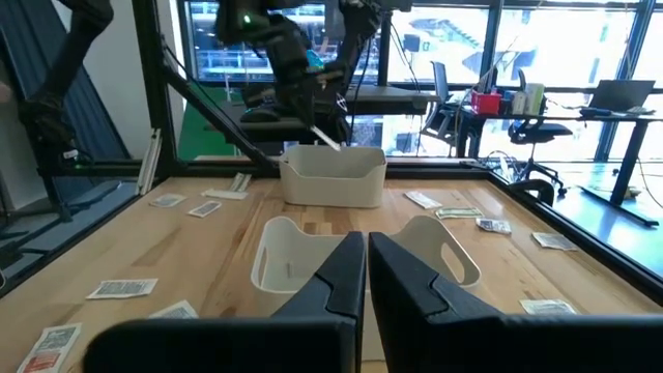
### If I'm looking through this camera, how far away is point 647,63? Roughly is fine.
approx. 11 feet

### how far away is point 116,62 from the camera in this shot
Roughly is fine.
approx. 10 feet

### How far do you reckon point 116,62 is from point 534,164? Roughly is fine.
approx. 14 feet

### For this image, determine the depth of point 534,164. Roughly is fine.
approx. 11 feet

### Is it point 501,159 or point 265,141 that's farther from the camera?
point 501,159

